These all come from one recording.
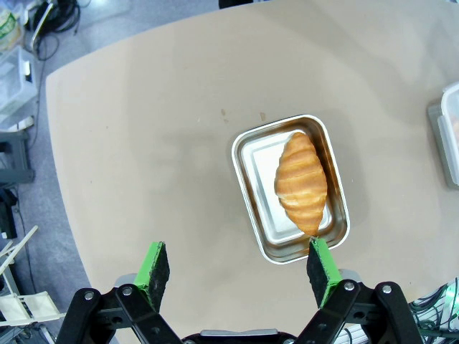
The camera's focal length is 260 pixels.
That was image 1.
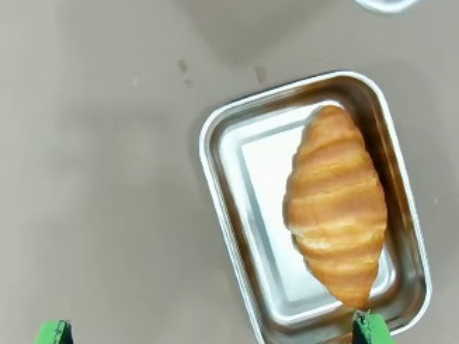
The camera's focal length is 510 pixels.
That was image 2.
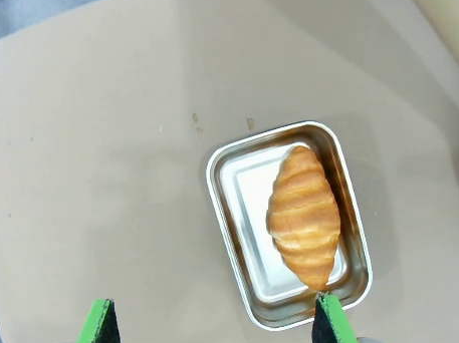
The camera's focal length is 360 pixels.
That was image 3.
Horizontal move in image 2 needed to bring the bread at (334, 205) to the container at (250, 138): left.
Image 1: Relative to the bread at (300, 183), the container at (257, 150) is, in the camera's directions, 5.3 cm to the left, 4.6 cm up and 3.8 cm forward.
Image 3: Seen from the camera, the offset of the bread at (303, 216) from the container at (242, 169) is 5.3 cm to the right, 4.8 cm down and 3.7 cm back.
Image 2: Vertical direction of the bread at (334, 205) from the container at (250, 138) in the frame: down
